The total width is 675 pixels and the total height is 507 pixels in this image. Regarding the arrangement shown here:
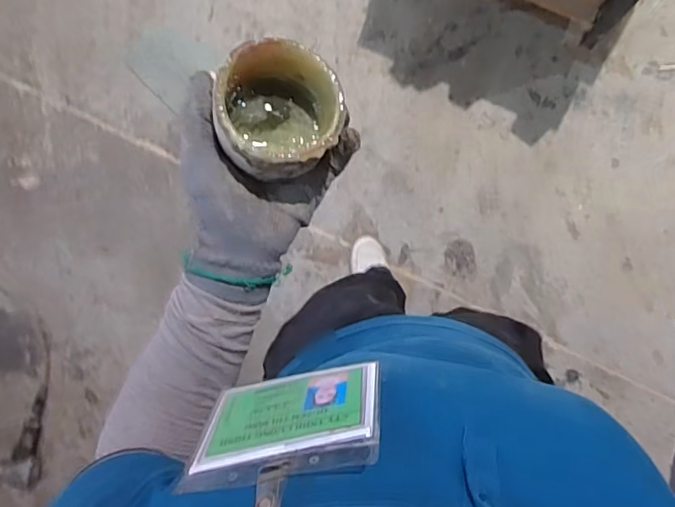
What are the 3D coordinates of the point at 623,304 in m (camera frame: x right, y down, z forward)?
(0.773, 0.139, 1.388)

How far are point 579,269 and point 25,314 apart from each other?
1.495 meters

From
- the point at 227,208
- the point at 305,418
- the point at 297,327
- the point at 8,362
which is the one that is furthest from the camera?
the point at 8,362

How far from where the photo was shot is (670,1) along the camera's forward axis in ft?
4.296

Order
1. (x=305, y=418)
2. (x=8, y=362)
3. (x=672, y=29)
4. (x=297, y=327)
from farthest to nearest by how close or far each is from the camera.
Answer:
(x=8, y=362)
(x=672, y=29)
(x=297, y=327)
(x=305, y=418)

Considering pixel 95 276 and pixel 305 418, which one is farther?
pixel 95 276

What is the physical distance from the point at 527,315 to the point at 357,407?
47.58 inches

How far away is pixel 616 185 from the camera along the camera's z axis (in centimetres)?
136.9

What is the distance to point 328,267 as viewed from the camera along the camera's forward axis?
1.414 meters

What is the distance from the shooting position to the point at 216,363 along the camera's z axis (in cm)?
39.2

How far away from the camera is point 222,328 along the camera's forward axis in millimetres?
381

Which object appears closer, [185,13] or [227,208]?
[227,208]

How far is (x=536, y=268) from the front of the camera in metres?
1.384

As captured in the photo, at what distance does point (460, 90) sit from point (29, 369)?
53.97 inches

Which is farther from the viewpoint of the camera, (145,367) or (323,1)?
(323,1)

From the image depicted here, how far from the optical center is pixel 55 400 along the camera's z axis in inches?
58.20

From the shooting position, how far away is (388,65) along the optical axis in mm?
1367

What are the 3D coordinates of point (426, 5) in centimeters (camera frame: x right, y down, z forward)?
(23.0, -63.7, 133.7)

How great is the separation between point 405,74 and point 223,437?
1.237 meters

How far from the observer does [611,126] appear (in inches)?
53.54

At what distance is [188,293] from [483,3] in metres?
1.275

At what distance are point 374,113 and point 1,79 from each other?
3.198ft

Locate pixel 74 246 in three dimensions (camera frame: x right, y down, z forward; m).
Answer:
(-0.696, -0.020, 1.459)
